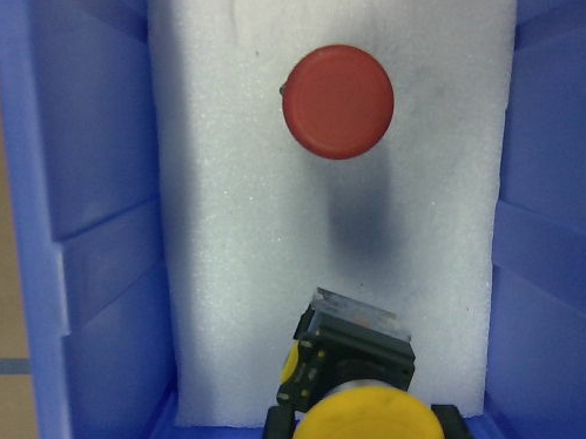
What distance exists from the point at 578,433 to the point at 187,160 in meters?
0.204

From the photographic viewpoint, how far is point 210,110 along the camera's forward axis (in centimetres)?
26.5

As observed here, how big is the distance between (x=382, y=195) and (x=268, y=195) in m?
0.057

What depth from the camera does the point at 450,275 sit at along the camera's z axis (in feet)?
0.909

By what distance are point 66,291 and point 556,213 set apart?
0.184m

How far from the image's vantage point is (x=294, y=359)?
166mm

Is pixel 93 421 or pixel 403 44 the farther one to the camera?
pixel 403 44

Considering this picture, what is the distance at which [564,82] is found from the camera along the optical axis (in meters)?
0.212

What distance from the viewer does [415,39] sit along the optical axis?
0.260 meters

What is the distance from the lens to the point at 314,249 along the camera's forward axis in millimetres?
274

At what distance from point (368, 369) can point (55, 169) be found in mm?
113

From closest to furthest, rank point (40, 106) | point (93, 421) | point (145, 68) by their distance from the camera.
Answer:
point (40, 106)
point (93, 421)
point (145, 68)

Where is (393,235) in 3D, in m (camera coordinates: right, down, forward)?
(0.051, 0.008, 0.274)

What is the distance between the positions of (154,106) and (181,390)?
5.72 inches

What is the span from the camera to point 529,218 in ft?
0.779

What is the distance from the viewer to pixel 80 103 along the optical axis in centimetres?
19.0

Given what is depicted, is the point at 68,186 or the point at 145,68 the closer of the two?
the point at 68,186

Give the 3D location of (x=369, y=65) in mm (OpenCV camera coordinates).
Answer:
(26, -52, 186)

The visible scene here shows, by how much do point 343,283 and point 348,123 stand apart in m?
0.110

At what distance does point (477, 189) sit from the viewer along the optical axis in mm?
270

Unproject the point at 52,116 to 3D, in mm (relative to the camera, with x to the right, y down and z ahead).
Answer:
(-73, -31, 171)

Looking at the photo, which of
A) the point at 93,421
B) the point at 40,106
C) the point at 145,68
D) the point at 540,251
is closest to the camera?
the point at 40,106

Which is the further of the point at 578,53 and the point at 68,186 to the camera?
the point at 578,53
